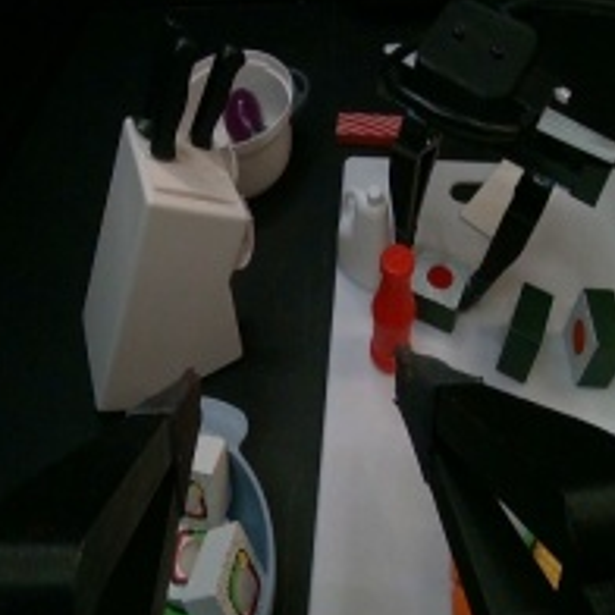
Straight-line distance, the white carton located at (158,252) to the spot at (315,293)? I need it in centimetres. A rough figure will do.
Around 14 cm, point to point.
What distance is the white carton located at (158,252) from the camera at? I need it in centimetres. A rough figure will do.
I'd say 27 cm.
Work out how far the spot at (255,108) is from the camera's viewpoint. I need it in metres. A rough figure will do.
Roughly 0.45 m.
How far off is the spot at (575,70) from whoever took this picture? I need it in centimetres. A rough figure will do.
Close to 49 cm.
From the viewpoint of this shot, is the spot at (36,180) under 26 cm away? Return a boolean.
False
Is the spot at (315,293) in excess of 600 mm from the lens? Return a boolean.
False
